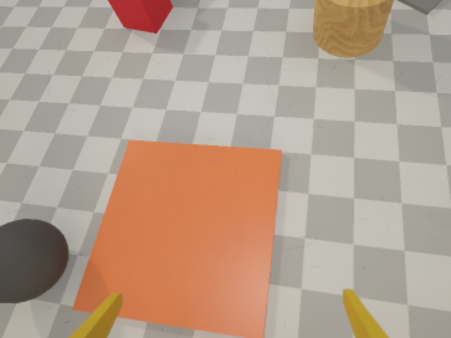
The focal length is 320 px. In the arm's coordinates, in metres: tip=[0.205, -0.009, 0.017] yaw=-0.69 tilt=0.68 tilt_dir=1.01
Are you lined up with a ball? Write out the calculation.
Ball: pixel (19, 261)
Spot straight below the gripper: (240, 298)
Offset right in the picture ≈ -0.104 m
Offset up in the picture ≈ 0.017 m
Picture right, in the arm's axes = (cos(yaw), sin(yaw)) = (cos(-0.69), sin(-0.69)) = (0.771, -0.637)
Picture up, in the arm's axes = (-sin(yaw), cos(yaw)) = (0.637, 0.771)
Move = offset right × picture right + offset up × picture up = -0.104 × (0.771, -0.637) + 0.017 × (0.637, 0.771) = (-0.069, 0.079) m
Goal = tip + move = (0.205, -0.009) + (-0.069, 0.079) = (0.136, 0.070) m
Length of the move = √((-0.069)² + 0.079²) = 0.105 m
Lined up (within 0.02 m)? 0.105 ≥ 0.02, so no
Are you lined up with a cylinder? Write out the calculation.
Cylinder: pixel (353, 4)
Spot straight below the gripper: (240, 298)
Offset right in the picture ≈ 0.076 m
Offset up in the picture ≈ 0.163 m
Picture right, in the arm's axes = (cos(yaw), sin(yaw)) = (cos(-0.69), sin(-0.69)) = (0.771, -0.637)
Picture up, in the arm's axes = (-sin(yaw), cos(yaw)) = (0.637, 0.771)
Move = offset right × picture right + offset up × picture up = 0.076 × (0.771, -0.637) + 0.163 × (0.637, 0.771) = (0.162, 0.077) m
Goal = tip + move = (0.205, -0.009) + (0.162, 0.077) = (0.367, 0.068) m
Length of the move = √(0.162² + 0.077²) = 0.179 m
Lined up (within 0.02 m)? 0.179 ≥ 0.02, so no
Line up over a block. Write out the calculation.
Block: pixel (139, 0)
Spot straight below the gripper: (240, 298)
Offset right in the picture ≈ -0.073 m
Offset up in the picture ≈ 0.204 m
Picture right, in the arm's axes = (cos(yaw), sin(yaw)) = (cos(-0.69), sin(-0.69)) = (0.771, -0.637)
Picture up, in the arm's axes = (-sin(yaw), cos(yaw)) = (0.637, 0.771)
Move = offset right × picture right + offset up × picture up = -0.073 × (0.771, -0.637) + 0.204 × (0.637, 0.771) = (0.074, 0.204) m
Goal = tip + move = (0.205, -0.009) + (0.074, 0.204) = (0.279, 0.195) m
Length of the move = √(0.074² + 0.204²) = 0.217 m
Already lined up (within 0.02 m)? 0.217 ≥ 0.02, so no
